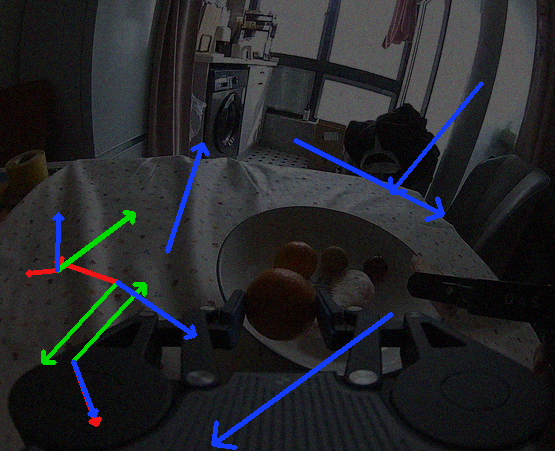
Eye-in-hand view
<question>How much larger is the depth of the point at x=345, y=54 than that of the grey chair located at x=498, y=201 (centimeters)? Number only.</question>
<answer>139.1</answer>
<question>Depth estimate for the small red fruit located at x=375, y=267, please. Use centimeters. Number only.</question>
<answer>26.7</answer>
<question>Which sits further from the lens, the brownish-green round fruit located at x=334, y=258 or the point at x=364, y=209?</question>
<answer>point at x=364, y=209</answer>
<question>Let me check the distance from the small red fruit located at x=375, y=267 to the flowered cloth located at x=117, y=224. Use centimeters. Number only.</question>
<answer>28.9</answer>
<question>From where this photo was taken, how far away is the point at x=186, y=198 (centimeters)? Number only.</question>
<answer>33.8</answer>
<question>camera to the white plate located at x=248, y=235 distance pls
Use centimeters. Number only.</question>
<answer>25.9</answer>
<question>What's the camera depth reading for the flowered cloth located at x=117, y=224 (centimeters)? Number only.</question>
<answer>28.4</answer>
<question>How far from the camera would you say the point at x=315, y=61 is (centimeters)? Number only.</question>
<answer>234.1</answer>
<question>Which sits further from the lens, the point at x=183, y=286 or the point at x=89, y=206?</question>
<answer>point at x=89, y=206</answer>
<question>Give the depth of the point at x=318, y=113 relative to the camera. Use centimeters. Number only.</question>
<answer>262.9</answer>
